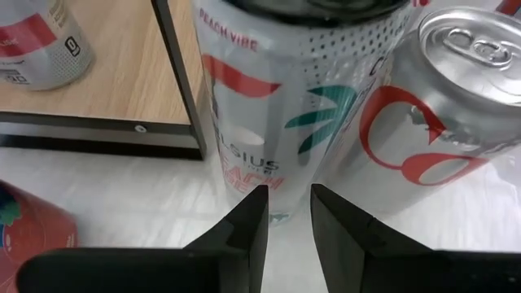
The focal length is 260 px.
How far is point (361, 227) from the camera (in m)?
0.068
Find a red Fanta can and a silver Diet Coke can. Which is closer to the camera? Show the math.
Red Fanta can: at (37, 224), depth: about 13.0 cm
Silver Diet Coke can: at (435, 123), depth: about 9.9 cm
Depths: 9.9 < 13.0
Closer to the camera: silver Diet Coke can
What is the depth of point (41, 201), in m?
0.145
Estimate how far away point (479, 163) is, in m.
0.108
